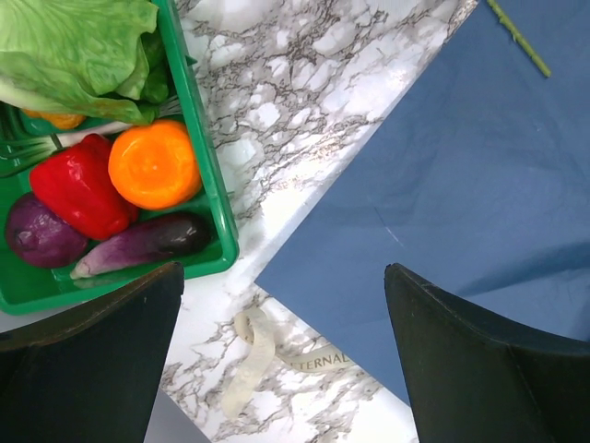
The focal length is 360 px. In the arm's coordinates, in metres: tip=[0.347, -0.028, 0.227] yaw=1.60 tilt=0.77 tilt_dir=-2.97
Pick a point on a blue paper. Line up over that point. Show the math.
Blue paper: pixel (466, 191)
Where the gripper would land: (320, 222)
Offset right in the picture ~ 0.134 m
Offset up in the picture ~ 0.029 m
Picture right, in the arm's axes = (cos(yaw), sin(yaw)) = (cos(1.60), sin(1.60)) = (-0.029, 1.000)
Picture up, in the arm's axes = (-sin(yaw), cos(yaw)) = (-1.000, -0.029)
Move = offset right * picture right + offset up * picture up = 0.134 * (-0.029, 1.000) + 0.029 * (-1.000, -0.029) = (-0.033, 0.133) m
Target = tip + move = (0.347, -0.028) + (-0.033, 0.133) = (0.314, 0.105) m
Length of the move = sqrt((-0.033)**2 + 0.133**2) = 0.137 m
Lined up to begin with (within 0.02 m)? 0.137 >= 0.02, so no
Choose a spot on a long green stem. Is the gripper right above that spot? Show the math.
Long green stem: pixel (504, 20)
Where the gripper would land: (320, 222)
Offset right in the picture ~ 0.156 m
Offset up in the picture ~ 0.172 m
Picture right, in the arm's axes = (cos(yaw), sin(yaw)) = (cos(1.60), sin(1.60)) = (-0.029, 1.000)
Picture up, in the arm's axes = (-sin(yaw), cos(yaw)) = (-1.000, -0.029)
Move = offset right * picture right + offset up * picture up = 0.156 * (-0.029, 1.000) + 0.172 * (-1.000, -0.029) = (-0.177, 0.151) m
Target = tip + move = (0.347, -0.028) + (-0.177, 0.151) = (0.170, 0.123) m
Length of the move = sqrt((-0.177)**2 + 0.151**2) = 0.233 m
Lined up (within 0.02 m)? 0.233 >= 0.02, so no
